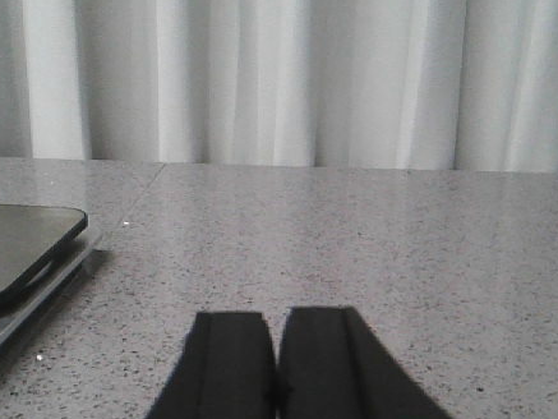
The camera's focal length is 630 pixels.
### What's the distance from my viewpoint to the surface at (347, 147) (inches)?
It's roughly 29.3 in from the lens.

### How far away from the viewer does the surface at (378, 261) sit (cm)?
I'd say 47.9 cm.

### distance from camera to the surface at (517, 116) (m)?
About 0.706 m from the camera.

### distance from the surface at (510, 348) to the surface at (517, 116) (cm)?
About 40.5 cm, straight-line.

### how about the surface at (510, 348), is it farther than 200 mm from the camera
yes

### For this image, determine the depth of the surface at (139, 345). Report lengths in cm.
35.4 cm or so.

